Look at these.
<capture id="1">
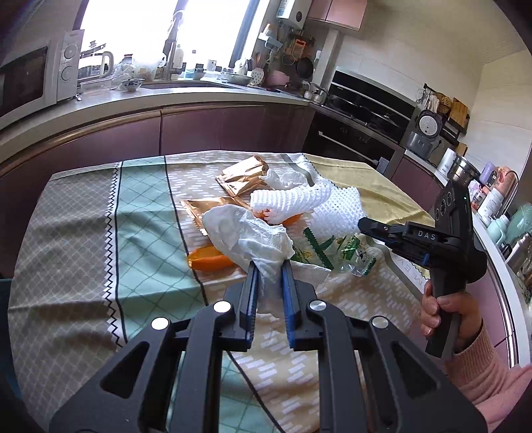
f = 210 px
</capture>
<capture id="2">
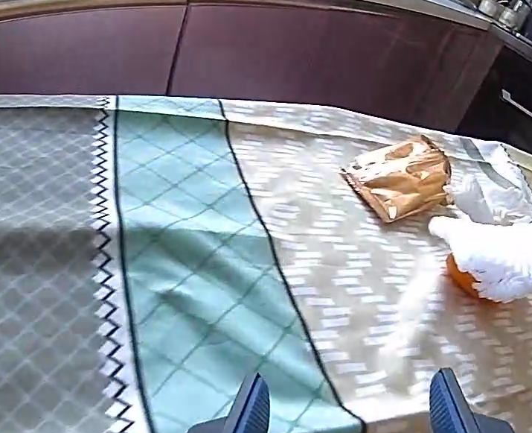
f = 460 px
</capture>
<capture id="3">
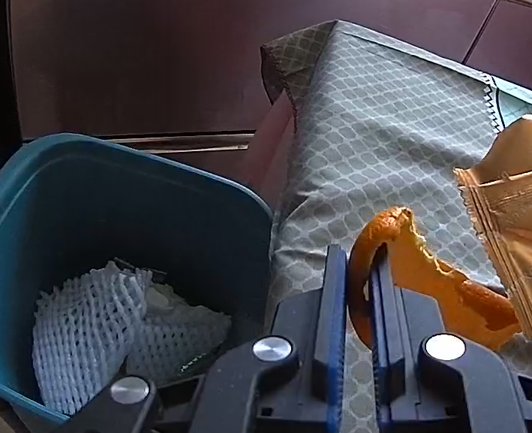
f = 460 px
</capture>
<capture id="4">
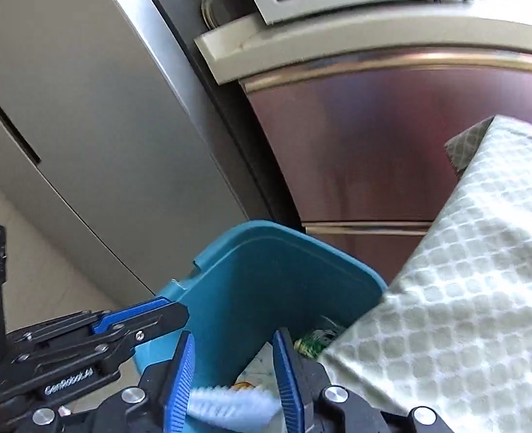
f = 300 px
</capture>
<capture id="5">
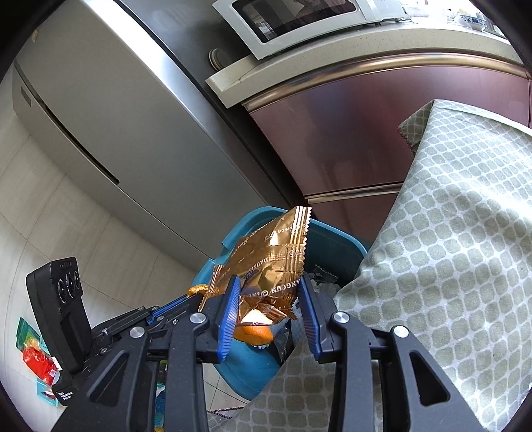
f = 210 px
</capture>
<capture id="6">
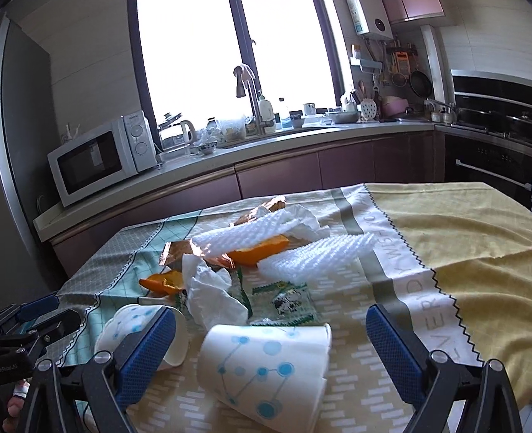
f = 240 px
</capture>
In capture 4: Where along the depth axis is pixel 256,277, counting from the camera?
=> The camera is 12.4 inches from pixel 256,277.
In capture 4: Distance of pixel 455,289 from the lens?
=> It's 4.9 inches away.
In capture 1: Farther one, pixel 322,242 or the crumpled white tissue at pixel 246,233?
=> My answer is pixel 322,242.
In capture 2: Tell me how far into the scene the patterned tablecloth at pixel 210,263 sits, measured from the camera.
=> About 9.0 inches from the camera.
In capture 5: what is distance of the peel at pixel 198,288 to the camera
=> Approximately 6.9 inches.
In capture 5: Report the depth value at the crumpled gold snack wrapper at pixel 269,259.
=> About 4.4 inches from the camera.
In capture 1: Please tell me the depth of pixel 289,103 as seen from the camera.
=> Roughly 50.1 inches.
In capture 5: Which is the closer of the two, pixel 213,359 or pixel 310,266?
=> Pretty sure it's pixel 213,359.
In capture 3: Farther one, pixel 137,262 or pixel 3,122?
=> I'd go with pixel 3,122.
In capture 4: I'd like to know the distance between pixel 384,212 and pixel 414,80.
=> Roughly 10.4 inches.
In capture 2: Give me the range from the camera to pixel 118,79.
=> Estimated at 23.1 inches.
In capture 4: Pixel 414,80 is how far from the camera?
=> The depth is 13.8 inches.
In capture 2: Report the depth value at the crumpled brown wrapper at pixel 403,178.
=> Approximately 13.0 inches.
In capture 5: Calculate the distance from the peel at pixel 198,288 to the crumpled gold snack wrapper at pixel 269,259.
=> About 3.8 inches, straight-line.
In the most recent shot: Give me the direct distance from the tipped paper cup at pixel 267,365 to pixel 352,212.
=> 11.8 inches or so.
